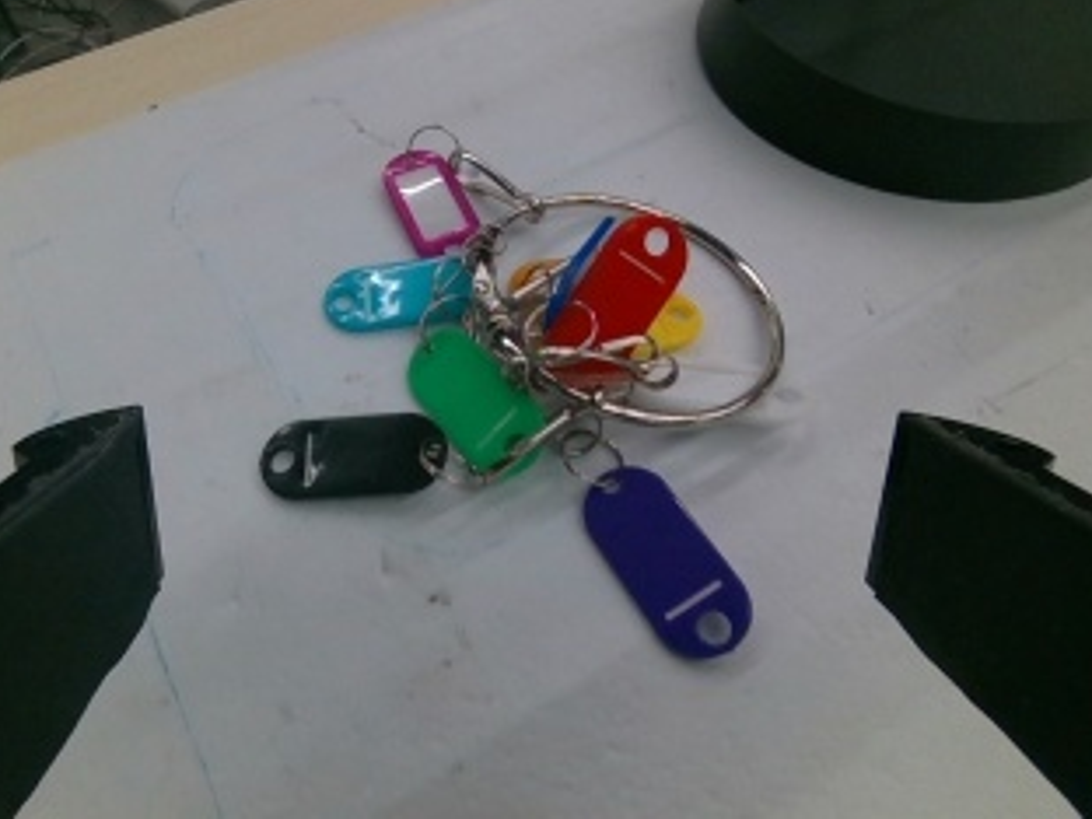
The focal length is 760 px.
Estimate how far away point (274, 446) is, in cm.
19.6
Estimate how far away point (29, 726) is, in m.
0.07
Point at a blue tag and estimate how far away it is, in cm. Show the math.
Location: (670, 568)
Edge pixels: (606, 478), (729, 649)
Apparent span = √((729 - 606)² + (649 - 478)²) = 211 px
Physical span ≈ 4.7 cm
Distance from the camera = focal length × physical span / apparent span = 760 × 4.7 / 211 = 16.9 cm
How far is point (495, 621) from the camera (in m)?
0.17
